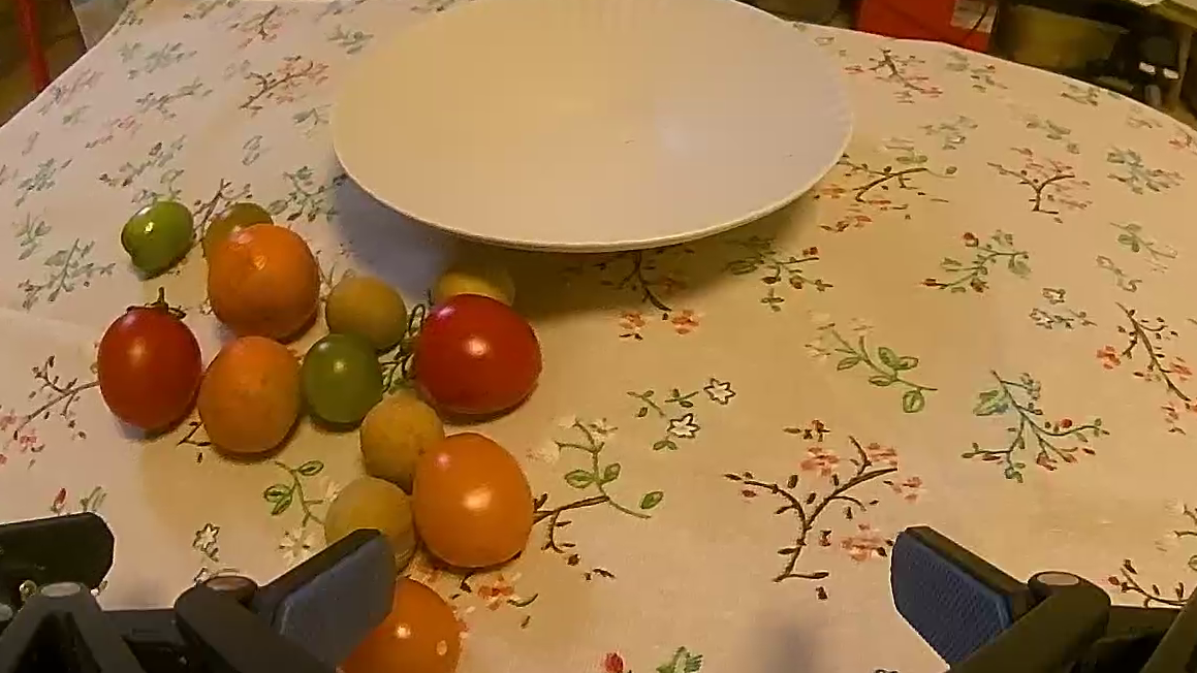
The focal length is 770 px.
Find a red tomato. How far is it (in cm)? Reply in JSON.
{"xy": [473, 350], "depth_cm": 22.2}
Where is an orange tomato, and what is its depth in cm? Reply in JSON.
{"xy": [473, 504], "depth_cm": 19.0}
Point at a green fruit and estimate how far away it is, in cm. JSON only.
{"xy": [158, 233], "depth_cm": 27.3}
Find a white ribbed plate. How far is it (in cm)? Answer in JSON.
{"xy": [610, 113], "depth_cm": 34.2}
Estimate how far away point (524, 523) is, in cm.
19.5
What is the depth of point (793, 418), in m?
0.235
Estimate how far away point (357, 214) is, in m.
0.300
